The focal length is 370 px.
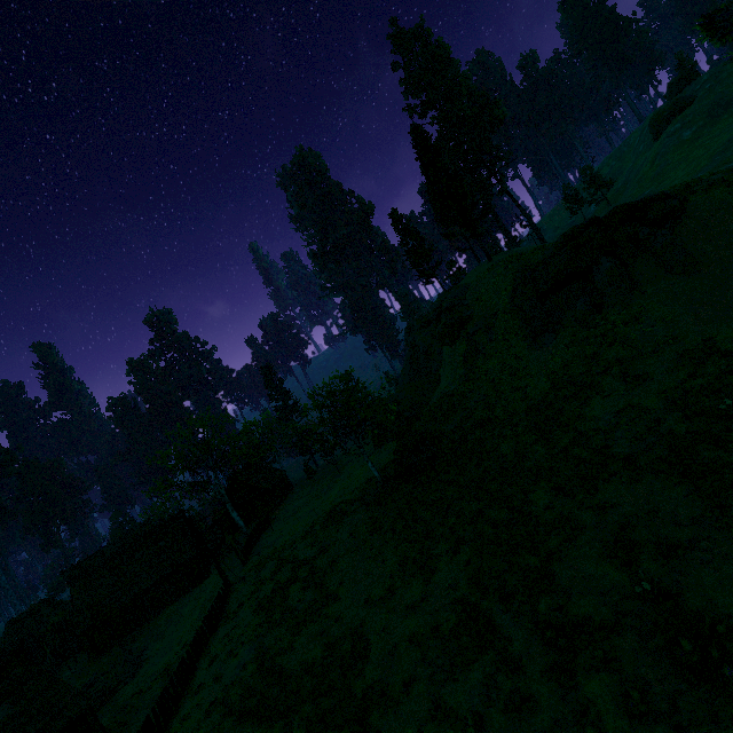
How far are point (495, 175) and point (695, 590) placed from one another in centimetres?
6176

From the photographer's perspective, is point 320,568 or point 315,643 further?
point 320,568

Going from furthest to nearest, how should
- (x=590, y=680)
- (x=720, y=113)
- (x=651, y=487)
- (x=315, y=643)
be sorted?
(x=720, y=113), (x=315, y=643), (x=651, y=487), (x=590, y=680)

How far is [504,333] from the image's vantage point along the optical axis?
31891mm

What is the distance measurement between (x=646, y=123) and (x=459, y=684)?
301ft

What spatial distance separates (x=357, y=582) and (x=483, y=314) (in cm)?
2481

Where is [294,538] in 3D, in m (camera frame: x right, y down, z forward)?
(-6.70, 16.14, 34.31)

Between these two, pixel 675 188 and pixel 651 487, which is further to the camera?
pixel 675 188

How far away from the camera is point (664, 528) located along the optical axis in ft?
39.6

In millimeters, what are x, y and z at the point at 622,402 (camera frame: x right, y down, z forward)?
(12561, 1770, 17984)

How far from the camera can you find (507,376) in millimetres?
29516

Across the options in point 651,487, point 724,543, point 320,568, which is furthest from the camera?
point 320,568

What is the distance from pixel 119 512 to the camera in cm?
7212

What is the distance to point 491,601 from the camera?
13.9 metres

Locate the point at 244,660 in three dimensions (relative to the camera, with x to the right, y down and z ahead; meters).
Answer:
(-6.75, 16.26, 20.28)

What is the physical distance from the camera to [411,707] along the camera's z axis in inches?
491

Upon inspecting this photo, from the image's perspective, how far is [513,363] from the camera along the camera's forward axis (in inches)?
1169

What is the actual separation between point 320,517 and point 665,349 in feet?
101

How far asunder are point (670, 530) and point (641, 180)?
195 feet

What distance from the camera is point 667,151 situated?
166 ft

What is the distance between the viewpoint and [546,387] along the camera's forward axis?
24.2 m

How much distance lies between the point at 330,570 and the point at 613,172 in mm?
88513

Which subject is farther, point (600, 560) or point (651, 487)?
point (651, 487)
